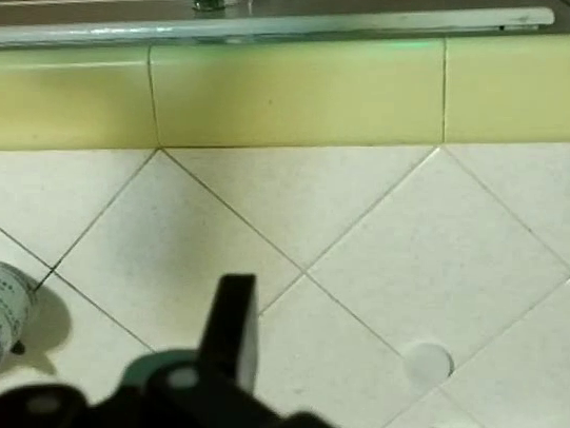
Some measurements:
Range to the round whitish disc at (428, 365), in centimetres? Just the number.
47
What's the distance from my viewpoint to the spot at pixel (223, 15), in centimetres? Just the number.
48
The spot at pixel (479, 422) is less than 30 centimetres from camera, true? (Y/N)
N
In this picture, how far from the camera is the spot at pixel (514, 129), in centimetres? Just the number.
40
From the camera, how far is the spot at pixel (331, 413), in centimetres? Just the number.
49
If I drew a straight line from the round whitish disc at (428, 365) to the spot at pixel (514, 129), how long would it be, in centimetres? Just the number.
16
